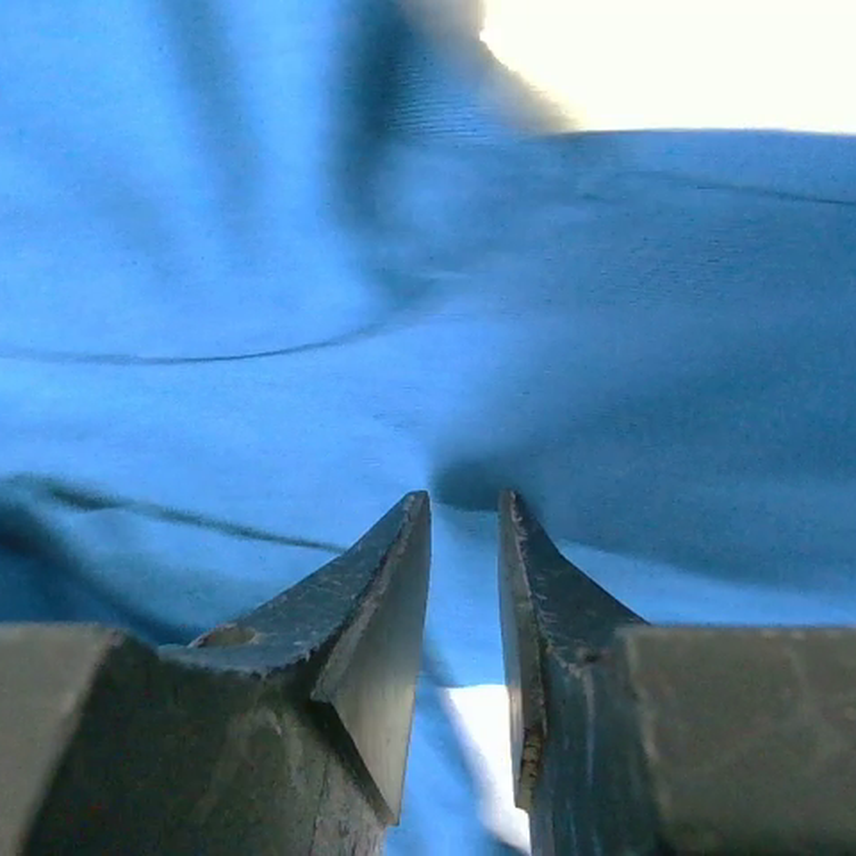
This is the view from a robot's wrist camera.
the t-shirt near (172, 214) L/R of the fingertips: left
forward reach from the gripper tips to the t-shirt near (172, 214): 36 mm
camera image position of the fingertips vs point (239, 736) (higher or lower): higher
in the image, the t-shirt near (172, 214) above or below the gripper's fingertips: above
